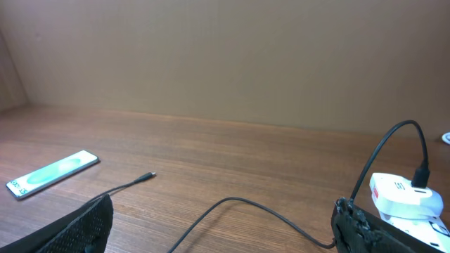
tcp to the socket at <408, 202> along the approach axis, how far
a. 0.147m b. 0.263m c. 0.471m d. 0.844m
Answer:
a
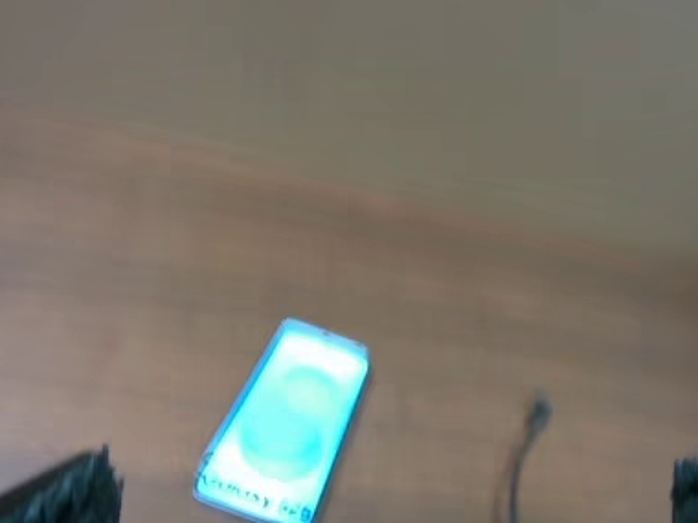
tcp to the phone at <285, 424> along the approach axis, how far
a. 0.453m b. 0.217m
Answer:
b
